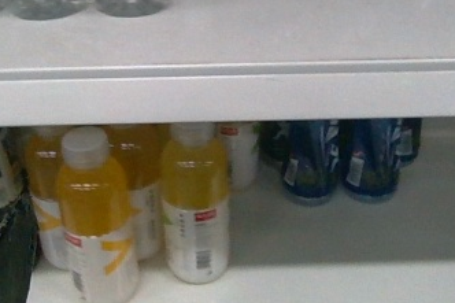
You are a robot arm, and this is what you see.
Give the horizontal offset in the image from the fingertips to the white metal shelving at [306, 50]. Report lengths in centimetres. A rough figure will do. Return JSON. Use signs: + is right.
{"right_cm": 6}
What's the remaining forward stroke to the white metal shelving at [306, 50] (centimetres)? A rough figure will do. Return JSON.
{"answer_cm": 25}
